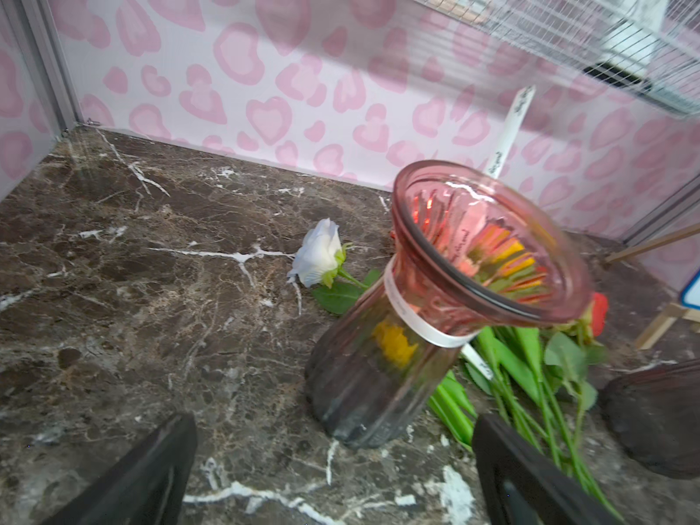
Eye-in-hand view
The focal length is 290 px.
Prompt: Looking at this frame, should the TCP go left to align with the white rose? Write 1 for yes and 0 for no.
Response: 1

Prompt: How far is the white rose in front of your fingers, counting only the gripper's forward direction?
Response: The white rose: 22.3 centimeters.

